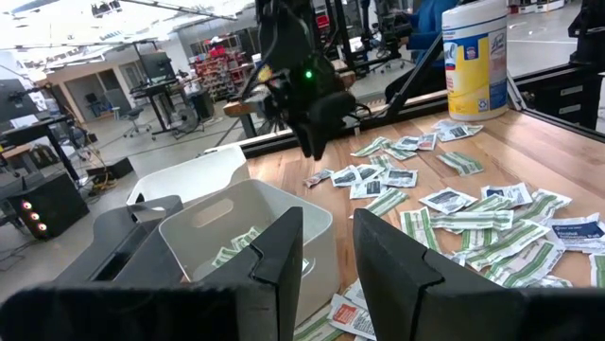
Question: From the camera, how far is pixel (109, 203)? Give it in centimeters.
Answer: approximately 319 cm

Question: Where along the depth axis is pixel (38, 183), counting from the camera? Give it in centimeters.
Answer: approximately 297 cm

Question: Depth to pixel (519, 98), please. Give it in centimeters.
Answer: approximately 63 cm

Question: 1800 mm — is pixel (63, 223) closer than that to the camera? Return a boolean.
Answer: false

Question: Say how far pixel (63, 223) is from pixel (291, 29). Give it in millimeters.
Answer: approximately 3585 mm

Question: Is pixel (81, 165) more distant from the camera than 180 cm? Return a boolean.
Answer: true

